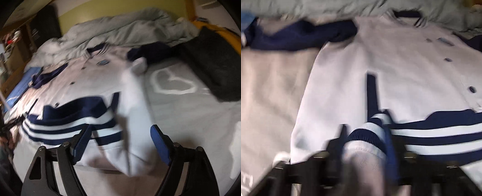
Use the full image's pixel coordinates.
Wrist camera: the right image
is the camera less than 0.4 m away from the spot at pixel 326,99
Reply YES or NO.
YES
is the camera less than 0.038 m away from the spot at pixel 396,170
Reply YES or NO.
NO
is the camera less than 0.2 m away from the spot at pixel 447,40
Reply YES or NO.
NO
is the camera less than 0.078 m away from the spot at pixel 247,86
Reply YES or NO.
NO
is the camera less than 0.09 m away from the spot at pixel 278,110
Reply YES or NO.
NO
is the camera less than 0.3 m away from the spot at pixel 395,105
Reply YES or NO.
YES
